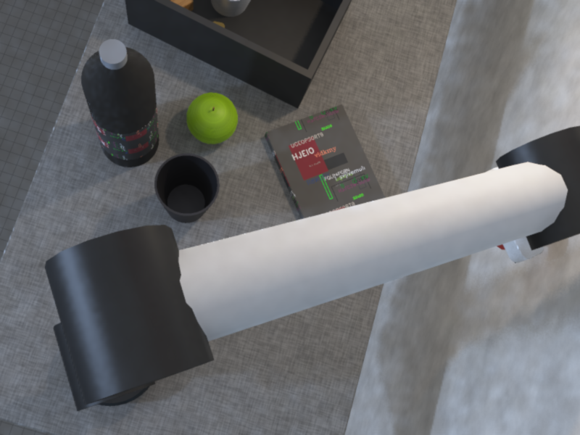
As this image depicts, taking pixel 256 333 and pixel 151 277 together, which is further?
pixel 256 333

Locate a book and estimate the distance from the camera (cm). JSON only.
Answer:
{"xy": [323, 163], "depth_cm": 114.2}

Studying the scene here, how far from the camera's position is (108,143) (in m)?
1.016

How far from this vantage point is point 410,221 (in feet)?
2.097

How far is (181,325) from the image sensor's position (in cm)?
51.2

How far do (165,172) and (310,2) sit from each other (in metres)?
0.403

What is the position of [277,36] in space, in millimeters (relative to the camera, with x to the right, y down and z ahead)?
(-21, -294, 1192)

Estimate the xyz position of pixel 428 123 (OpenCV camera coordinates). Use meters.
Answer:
(0.356, -0.242, 1.890)

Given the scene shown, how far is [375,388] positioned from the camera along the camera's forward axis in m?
1.587

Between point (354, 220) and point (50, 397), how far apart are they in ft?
2.016

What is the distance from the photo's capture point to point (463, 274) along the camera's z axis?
1.262 metres

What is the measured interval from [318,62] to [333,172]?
174 millimetres

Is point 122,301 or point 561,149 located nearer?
point 122,301

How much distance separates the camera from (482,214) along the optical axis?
679 millimetres

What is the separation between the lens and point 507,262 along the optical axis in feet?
3.579

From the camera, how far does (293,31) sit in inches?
47.18

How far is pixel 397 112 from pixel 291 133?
0.609 ft

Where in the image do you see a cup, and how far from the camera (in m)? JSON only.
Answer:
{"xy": [186, 186], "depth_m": 1.115}

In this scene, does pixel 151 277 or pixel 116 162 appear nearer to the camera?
pixel 151 277
